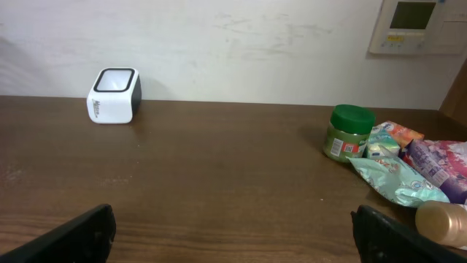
Fingertips: closer than 200mm to the teal pouch? Write 1 for yes and 0 for no.
=> 0
What left/right and up/down correction puts the gold-capped tube dead ahead of the jaws?
=> Right 232mm; down 130mm
How far ahead of the fingertips, along the approach axis, is the pink packet?
=> Approximately 210mm
Which way is the green-lidded jar from the gripper, left or right?
=> Right
How far does the hand have to reach forward to get level with the gold-capped tube?
=> Approximately 123mm
left/right distance from the fingertips to the pink packet
=> Right 289mm
How far past the fingertips, in the pointing direction, is the green-lidded jar?
=> Approximately 273mm
